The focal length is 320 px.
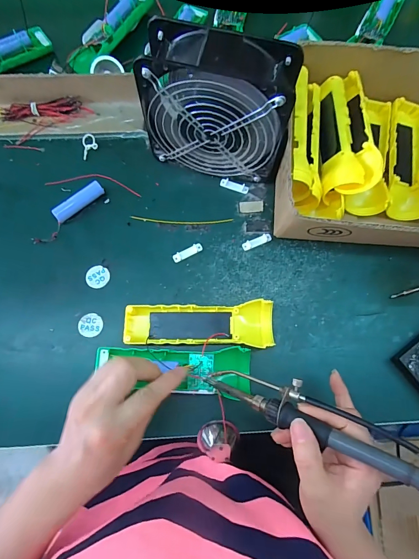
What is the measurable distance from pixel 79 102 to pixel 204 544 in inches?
19.60

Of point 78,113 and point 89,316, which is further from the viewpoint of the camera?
point 78,113

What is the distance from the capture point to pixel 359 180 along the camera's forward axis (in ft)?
1.130

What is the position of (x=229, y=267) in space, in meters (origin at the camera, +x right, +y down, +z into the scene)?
(0.024, -0.014, 0.388)

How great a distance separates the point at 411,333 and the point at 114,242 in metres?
0.372

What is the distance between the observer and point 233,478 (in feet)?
0.966

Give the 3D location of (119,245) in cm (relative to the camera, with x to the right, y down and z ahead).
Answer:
(-11.1, -4.3, 39.4)

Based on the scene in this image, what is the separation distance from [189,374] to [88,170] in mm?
295

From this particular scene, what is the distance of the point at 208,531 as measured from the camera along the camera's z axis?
0.213m

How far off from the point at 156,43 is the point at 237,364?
1.089ft

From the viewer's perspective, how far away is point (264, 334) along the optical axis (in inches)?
14.12

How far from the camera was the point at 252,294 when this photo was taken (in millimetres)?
380

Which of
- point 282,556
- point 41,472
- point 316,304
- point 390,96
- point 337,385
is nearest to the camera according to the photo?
point 282,556

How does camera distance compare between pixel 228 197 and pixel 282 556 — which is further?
pixel 228 197

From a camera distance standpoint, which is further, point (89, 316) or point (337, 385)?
point (89, 316)

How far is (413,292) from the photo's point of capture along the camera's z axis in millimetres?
380

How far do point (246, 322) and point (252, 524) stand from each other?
184 millimetres

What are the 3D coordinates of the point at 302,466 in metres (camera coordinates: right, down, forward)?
(0.069, 0.138, 0.237)

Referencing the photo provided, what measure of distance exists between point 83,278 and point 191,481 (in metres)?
0.245

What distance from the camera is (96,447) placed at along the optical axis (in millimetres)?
228

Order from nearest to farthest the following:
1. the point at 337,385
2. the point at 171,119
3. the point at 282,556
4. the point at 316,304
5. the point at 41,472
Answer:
the point at 282,556 → the point at 41,472 → the point at 337,385 → the point at 171,119 → the point at 316,304

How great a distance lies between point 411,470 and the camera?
21.3cm

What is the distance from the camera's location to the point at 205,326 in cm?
36.1
